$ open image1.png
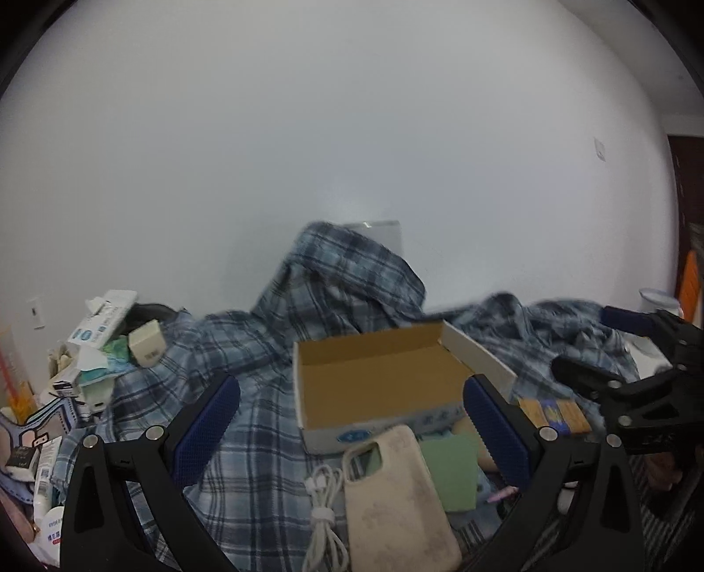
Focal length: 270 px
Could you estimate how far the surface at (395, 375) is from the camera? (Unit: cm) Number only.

36.1

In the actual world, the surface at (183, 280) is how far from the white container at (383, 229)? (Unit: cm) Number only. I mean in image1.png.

41.4

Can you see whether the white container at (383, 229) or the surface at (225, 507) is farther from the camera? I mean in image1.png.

white container at (383, 229)

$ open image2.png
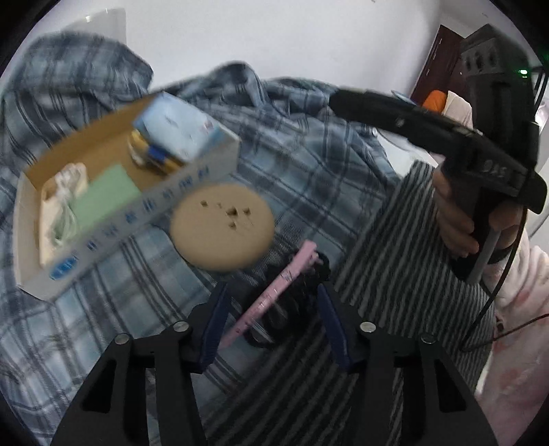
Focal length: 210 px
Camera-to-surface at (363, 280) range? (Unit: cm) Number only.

15.7

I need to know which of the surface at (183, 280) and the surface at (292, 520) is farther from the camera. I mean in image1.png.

surface at (183, 280)

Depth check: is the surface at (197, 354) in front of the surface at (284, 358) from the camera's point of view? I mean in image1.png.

Yes.

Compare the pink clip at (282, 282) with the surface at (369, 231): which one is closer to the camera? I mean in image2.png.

pink clip at (282, 282)

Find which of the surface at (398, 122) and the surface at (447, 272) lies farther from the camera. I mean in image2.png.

surface at (447, 272)

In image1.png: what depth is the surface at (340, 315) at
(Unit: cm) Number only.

41.6

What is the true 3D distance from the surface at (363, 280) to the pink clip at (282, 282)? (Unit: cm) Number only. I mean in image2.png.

7.2

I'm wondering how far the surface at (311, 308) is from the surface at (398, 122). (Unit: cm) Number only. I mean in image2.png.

12.8

